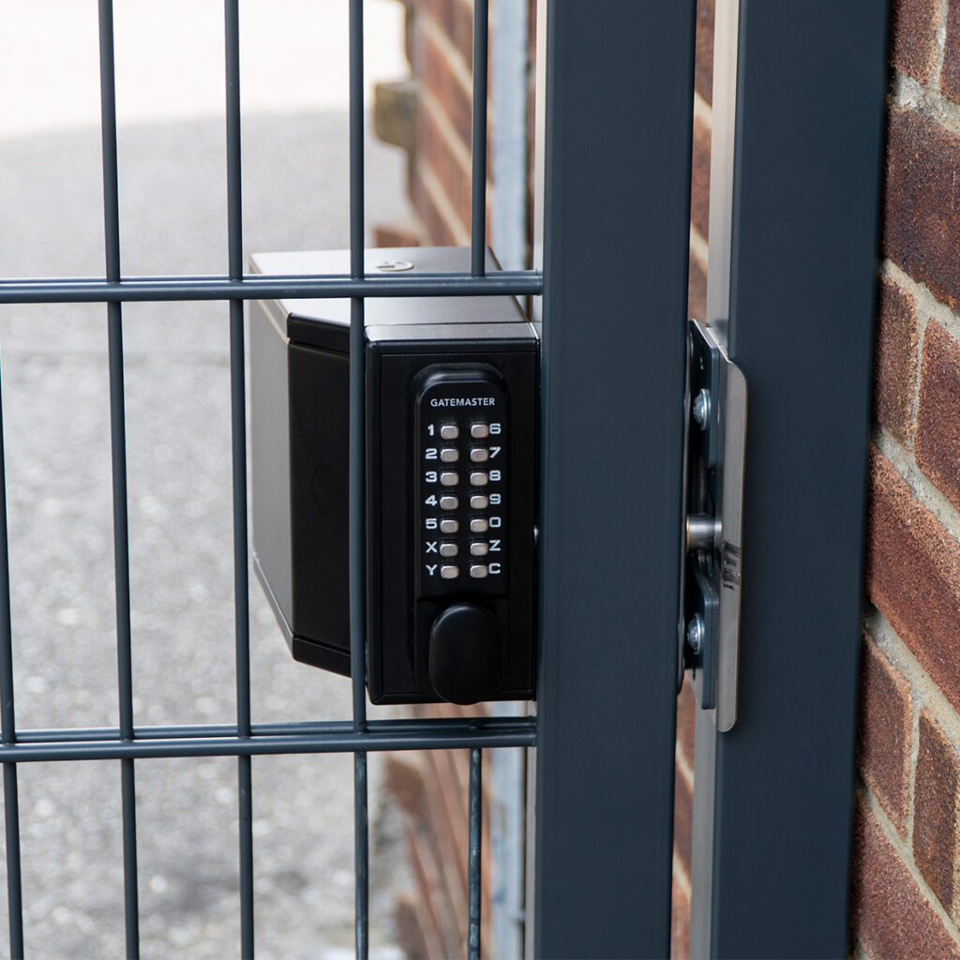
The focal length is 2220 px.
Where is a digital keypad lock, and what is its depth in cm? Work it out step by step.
Pixel: (411, 482)
Edge pixels: (368, 251), (438, 697)
Size in pixels = sqrt((438 - 368)^2 + (697 - 251)^2) = 451 px
Physical size ≈ 19.7 cm
Depth = focal length * physical size / size in pixels = 2220 * 19.7 / 451 = 97.0 cm
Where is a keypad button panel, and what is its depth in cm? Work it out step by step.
Pixel: (462, 491)
Edge pixels: (460, 593), (462, 376)
Size in pixels = sqrt((462 - 460)^2 + (593 - 376)^2) = 217 px
Physical size ≈ 9.4 cm
Depth = focal length * physical size / size in pixels = 2220 * 9.4 / 217 = 96.2 cm
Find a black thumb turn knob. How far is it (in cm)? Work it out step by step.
Pixel: (466, 653)
Edge pixels: (464, 703), (468, 603)
Size in pixels = sqrt((468 - 464)^2 + (703 - 603)^2) = 100 px
Physical size ≈ 4.3 cm
Depth = focal length * physical size / size in pixels = 2220 * 4.3 / 100 = 95.5 cm
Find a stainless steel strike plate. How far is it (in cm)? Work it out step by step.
Pixel: (714, 521)
Edge pixels: (709, 328), (717, 728)
Size in pixels = sqrt((717 - 709)^2 + (728 - 328)^2) = 400 px
Physical size ≈ 17.4 cm
Depth = focal length * physical size / size in pixels = 2220 * 17.4 / 400 = 96.6 cm
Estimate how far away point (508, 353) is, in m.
0.954
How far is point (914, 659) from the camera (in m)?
0.928
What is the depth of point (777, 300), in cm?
93.9
